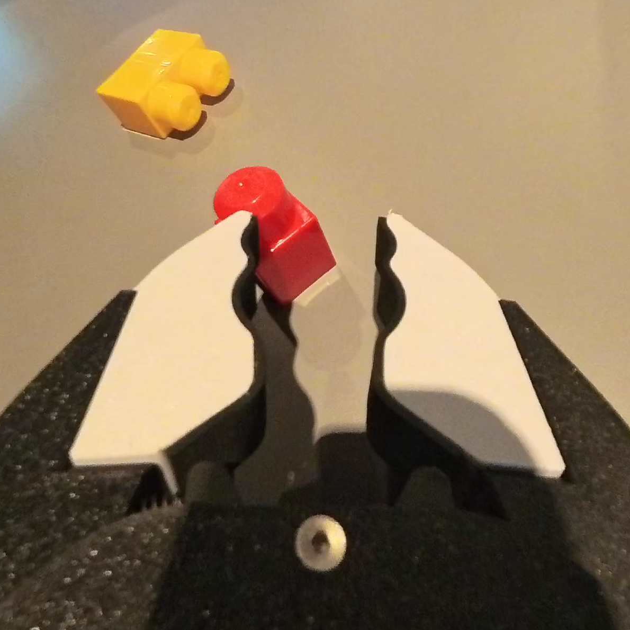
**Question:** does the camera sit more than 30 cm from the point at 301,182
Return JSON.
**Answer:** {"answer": false}

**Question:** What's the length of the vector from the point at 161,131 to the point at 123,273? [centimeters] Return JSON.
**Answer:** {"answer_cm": 9.7}

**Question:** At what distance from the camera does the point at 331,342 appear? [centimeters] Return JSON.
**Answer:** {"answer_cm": 18.0}

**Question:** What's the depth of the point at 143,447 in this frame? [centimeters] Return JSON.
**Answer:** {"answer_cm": 6.6}

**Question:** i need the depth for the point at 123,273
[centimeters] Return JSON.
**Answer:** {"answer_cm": 22.2}

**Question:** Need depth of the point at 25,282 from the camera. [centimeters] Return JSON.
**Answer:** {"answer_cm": 23.7}

